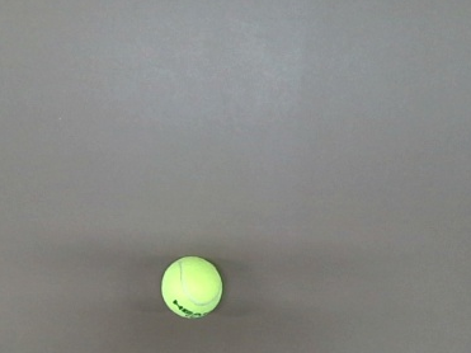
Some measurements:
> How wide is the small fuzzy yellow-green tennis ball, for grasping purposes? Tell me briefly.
I'd estimate 2.5 inches.
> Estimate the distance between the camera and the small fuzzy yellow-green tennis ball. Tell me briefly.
Maybe 19.9 inches.
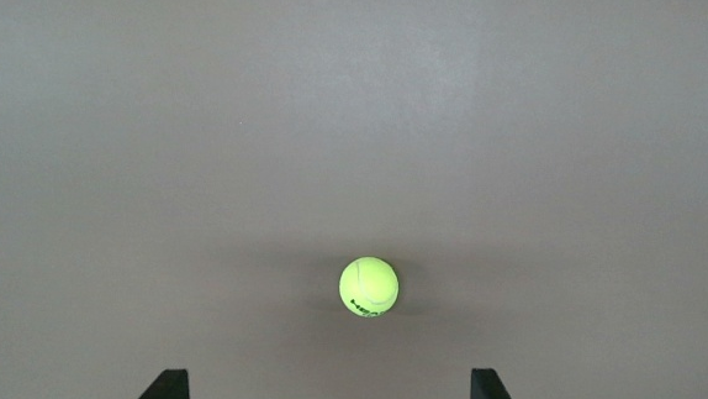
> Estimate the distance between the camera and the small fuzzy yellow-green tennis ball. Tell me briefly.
Maybe 19.9 inches.
